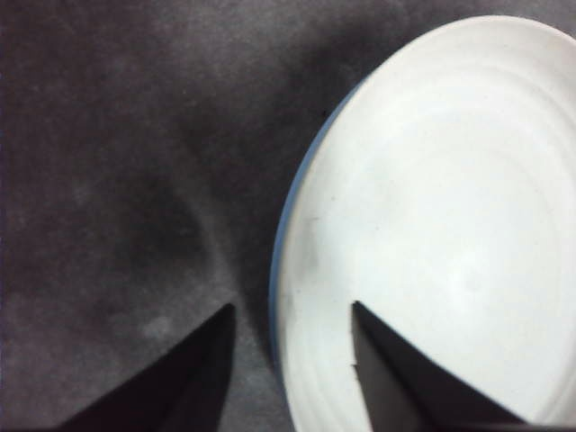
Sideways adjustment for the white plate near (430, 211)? Right: 5.6 cm.
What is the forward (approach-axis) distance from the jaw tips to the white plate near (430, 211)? 5.8 cm.
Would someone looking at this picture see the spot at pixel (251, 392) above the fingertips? No.
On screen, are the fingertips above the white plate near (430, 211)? No.
